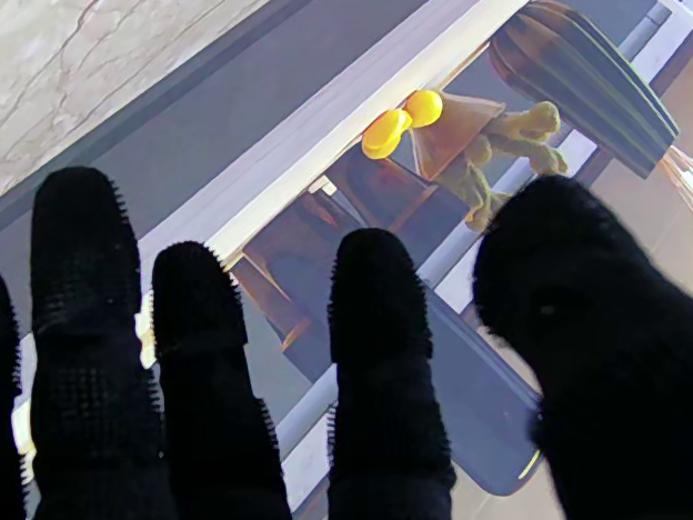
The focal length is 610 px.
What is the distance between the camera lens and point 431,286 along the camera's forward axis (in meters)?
0.475

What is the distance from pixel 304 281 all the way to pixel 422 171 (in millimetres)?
143

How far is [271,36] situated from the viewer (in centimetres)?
49.9

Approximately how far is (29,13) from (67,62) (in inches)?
2.59

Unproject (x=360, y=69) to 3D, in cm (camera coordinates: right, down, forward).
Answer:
(0.8, -15.7, 52.2)

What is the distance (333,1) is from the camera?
0.535 metres

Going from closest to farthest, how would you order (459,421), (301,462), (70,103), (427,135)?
1. (70,103)
2. (301,462)
3. (459,421)
4. (427,135)

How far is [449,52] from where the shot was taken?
1.852ft

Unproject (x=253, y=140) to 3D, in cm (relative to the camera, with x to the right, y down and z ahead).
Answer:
(-7.2, -9.0, 46.0)

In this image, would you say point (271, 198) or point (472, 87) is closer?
point (271, 198)

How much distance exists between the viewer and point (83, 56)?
11.89 inches

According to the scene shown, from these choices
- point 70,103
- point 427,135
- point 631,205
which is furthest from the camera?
point 631,205

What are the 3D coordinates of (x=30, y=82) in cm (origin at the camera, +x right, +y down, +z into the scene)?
(-15.4, -8.8, 27.7)

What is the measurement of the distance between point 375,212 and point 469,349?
122mm

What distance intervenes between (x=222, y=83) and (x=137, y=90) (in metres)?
0.072

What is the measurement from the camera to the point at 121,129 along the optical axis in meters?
0.421

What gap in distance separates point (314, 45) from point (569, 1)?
0.921 feet

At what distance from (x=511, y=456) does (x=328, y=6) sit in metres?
0.385

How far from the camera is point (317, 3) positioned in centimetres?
52.8

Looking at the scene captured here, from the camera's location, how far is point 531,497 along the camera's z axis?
1.472 feet

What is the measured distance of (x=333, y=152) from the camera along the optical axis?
1.588 feet

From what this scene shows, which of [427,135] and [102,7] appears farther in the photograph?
[427,135]

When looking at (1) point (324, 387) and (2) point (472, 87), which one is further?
(2) point (472, 87)
